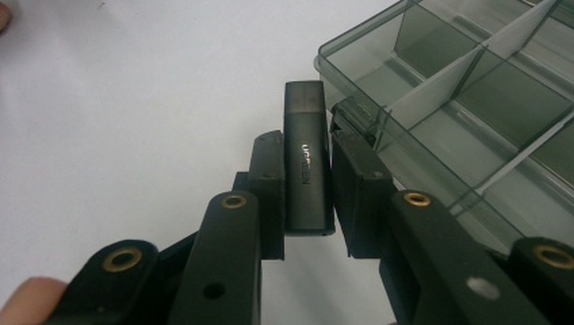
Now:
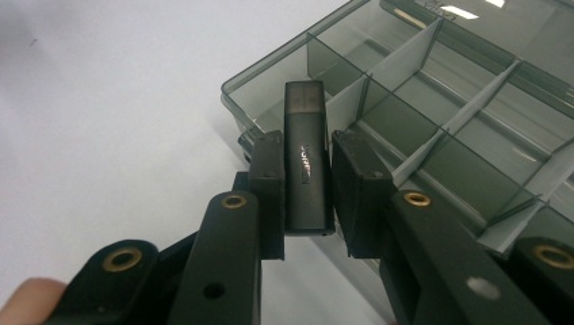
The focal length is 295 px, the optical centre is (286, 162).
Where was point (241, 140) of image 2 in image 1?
[337, 108]
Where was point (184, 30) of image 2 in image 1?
out of view
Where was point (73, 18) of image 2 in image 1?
out of view
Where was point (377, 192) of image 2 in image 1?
on the gripper
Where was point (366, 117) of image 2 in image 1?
[462, 96]
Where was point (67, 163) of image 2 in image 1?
[137, 124]
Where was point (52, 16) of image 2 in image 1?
out of view
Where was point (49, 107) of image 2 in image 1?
[118, 69]
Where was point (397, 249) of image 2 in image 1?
on the gripper
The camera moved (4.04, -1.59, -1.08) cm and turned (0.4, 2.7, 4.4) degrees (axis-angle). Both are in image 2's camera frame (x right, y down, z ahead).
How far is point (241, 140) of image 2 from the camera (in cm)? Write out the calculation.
In image 1: (337, 108)
Lens distortion: small
Without the rotation = (337, 108) rotated by (-0.4, -2.7, -4.4) degrees = (319, 107)
Shift in x = 319 - 241 = 78 px
Pixels from centre = 319 - 286 = 33 px
Depth = (focal length * move right - pixels from centre * move ahead) / shift = (295 * 4.04 - 33 * (-1.08)) / 78 = (1191.8 - (-35.64)) / 78 = 1227.44 / 78 = 15.7 cm
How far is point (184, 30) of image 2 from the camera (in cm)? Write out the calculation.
In image 1: out of view, so can't triangulate
Estimated depth: about 24.8 cm
